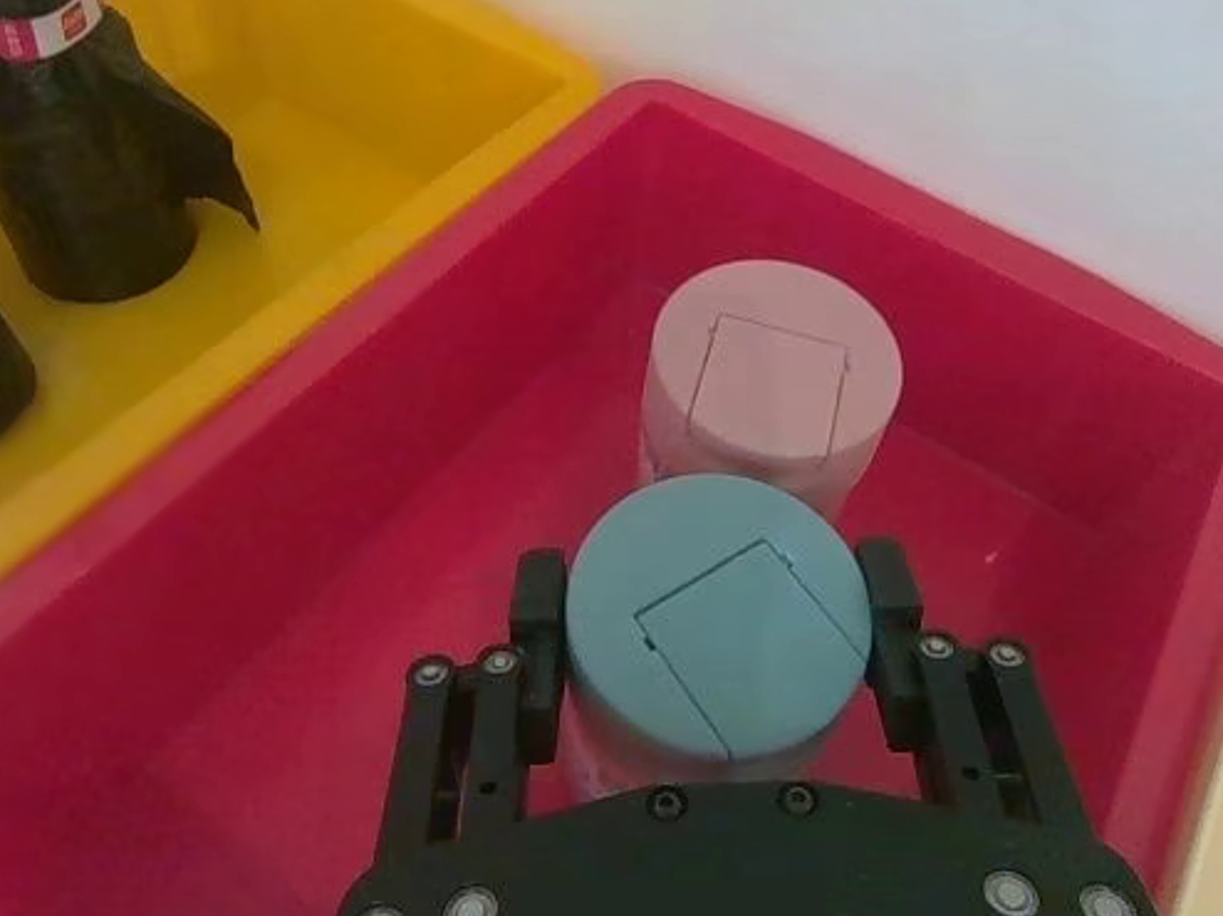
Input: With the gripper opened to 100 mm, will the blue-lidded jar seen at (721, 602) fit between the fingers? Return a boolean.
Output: True
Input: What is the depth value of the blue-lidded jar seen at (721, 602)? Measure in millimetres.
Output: Approximately 163 mm
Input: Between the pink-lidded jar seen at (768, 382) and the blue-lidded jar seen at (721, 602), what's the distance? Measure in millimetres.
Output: Approximately 44 mm
